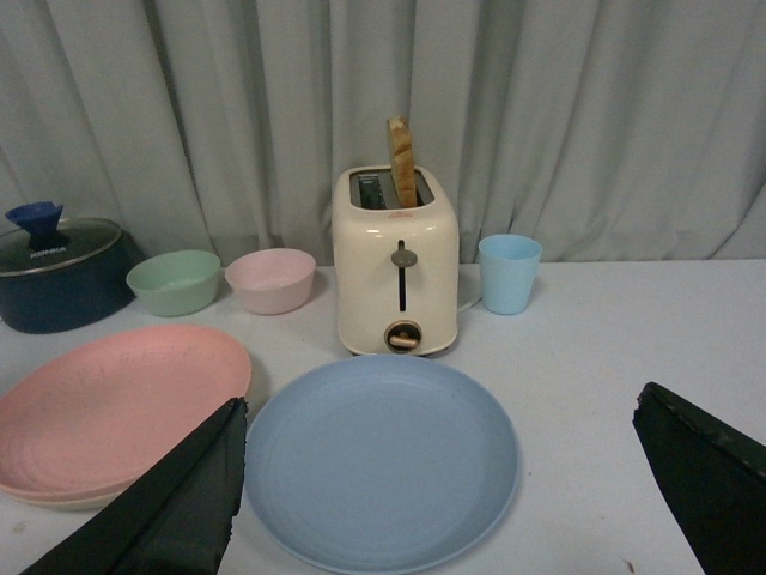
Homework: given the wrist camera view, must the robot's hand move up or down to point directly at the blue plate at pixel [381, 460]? down
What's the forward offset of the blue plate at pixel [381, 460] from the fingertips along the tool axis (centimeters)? roughly 20.3 centimetres
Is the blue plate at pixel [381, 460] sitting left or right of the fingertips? left
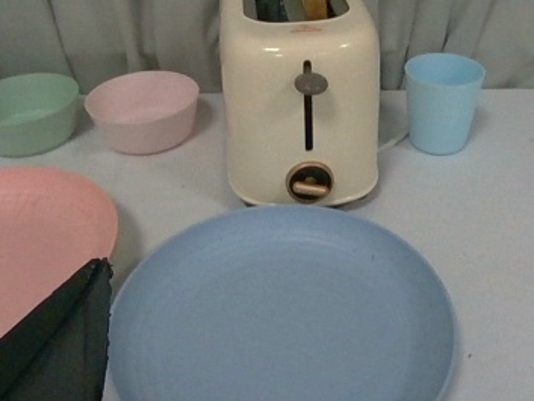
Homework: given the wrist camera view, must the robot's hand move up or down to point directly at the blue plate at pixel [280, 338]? down
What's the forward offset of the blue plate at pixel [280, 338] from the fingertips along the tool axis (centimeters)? roughly 20.4 centimetres
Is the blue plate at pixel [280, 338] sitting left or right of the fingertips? left
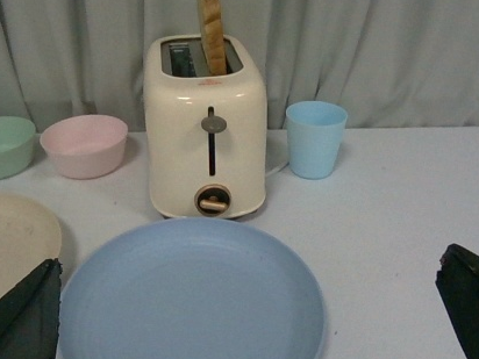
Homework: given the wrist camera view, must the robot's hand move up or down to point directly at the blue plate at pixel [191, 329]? down
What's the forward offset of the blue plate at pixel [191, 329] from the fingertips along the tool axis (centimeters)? roughly 19.4 centimetres
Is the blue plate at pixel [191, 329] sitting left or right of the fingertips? left
